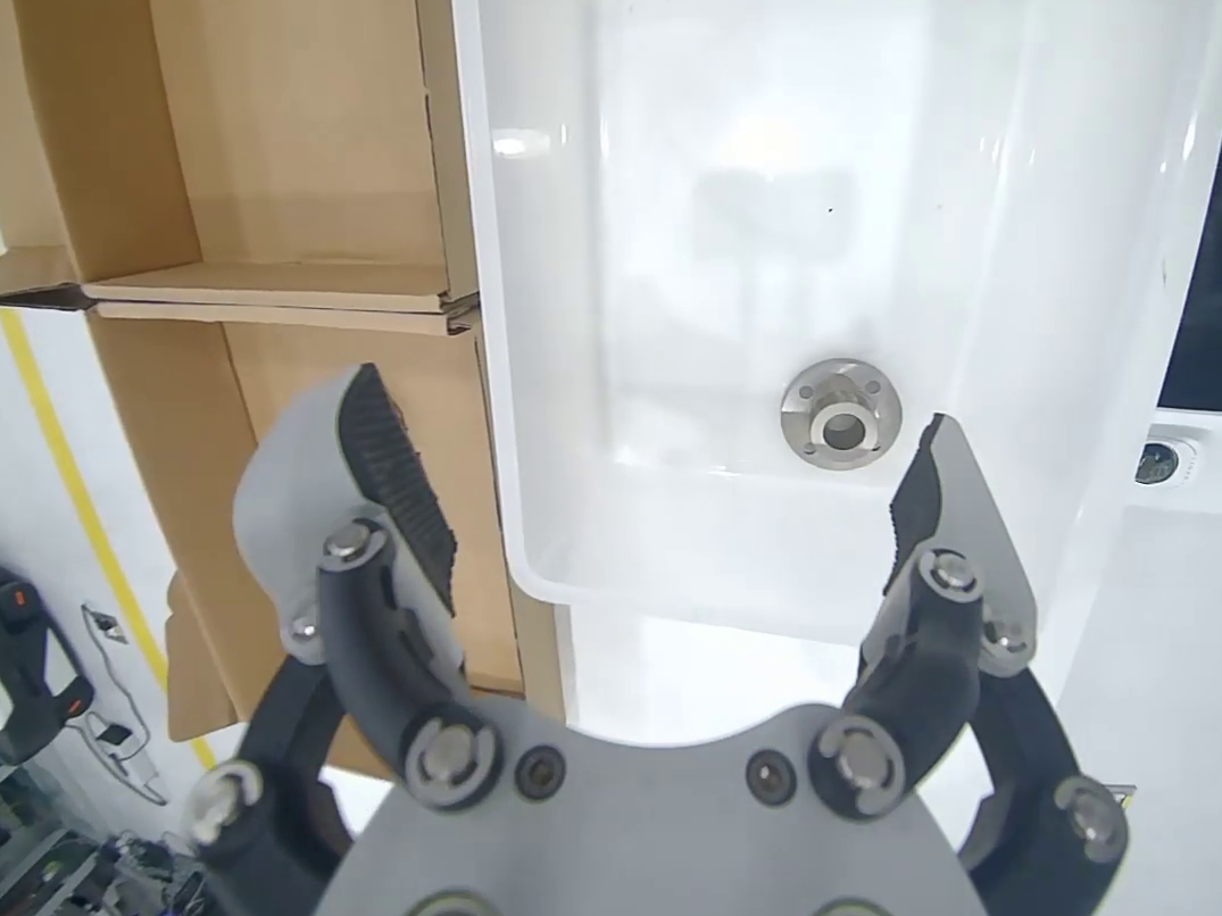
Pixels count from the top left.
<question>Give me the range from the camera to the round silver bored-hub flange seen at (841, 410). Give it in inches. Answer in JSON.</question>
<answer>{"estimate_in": 9.5}</answer>
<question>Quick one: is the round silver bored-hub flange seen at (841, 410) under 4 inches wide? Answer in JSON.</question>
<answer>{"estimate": true}</answer>
